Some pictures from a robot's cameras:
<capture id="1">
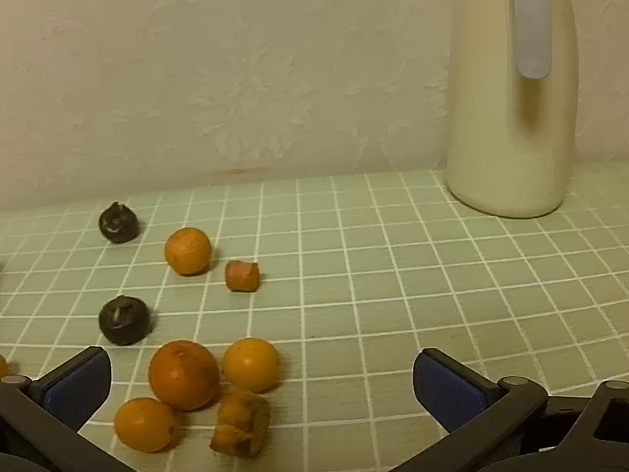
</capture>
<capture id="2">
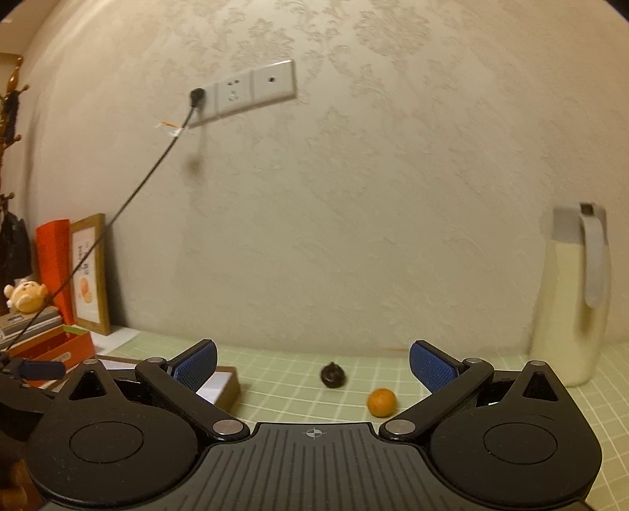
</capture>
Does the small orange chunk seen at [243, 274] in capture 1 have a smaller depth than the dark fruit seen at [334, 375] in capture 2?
Yes.
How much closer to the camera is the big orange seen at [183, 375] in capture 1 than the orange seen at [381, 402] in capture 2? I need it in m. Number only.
0.08
